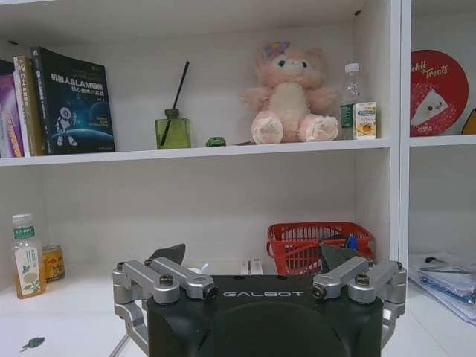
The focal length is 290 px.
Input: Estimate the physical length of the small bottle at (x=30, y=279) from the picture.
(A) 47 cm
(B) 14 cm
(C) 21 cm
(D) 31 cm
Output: (C) 21 cm
